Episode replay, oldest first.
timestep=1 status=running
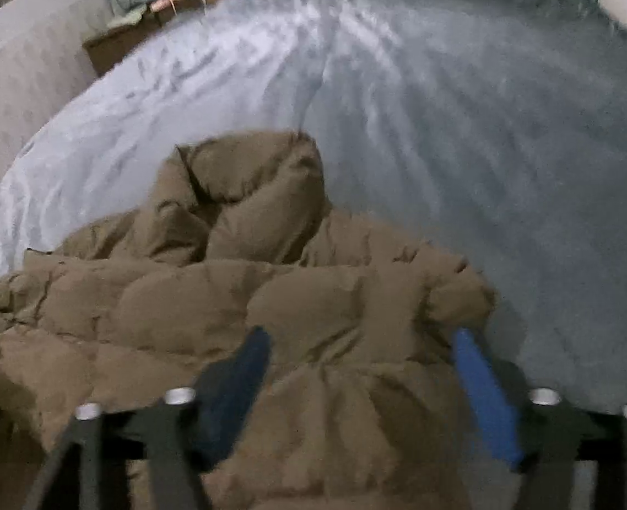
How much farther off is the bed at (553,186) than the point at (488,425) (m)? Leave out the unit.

0.219

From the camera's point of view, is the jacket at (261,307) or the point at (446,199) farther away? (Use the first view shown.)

point at (446,199)

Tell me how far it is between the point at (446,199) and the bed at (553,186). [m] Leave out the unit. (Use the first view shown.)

0.128

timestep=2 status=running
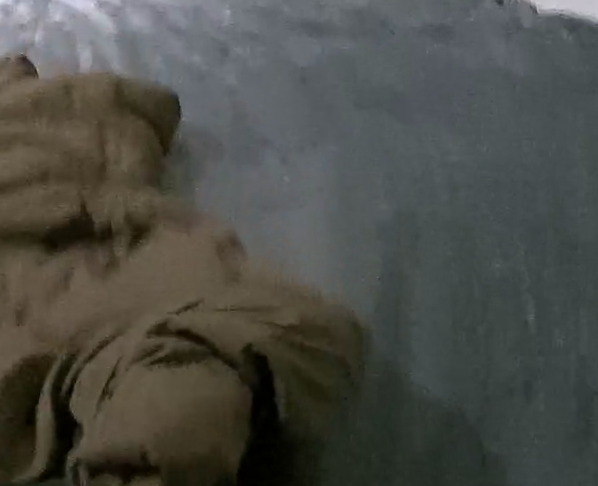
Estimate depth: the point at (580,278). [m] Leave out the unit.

0.321

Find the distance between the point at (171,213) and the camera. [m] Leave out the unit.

0.291

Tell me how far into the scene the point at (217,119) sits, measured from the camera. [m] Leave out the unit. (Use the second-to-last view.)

0.483

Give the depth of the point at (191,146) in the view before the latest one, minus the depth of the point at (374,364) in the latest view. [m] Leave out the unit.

0.095

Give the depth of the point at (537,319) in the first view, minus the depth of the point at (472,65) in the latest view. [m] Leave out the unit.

-0.422

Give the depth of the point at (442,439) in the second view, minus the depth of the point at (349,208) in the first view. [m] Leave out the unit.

-0.099

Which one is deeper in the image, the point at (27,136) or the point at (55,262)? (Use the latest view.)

point at (27,136)

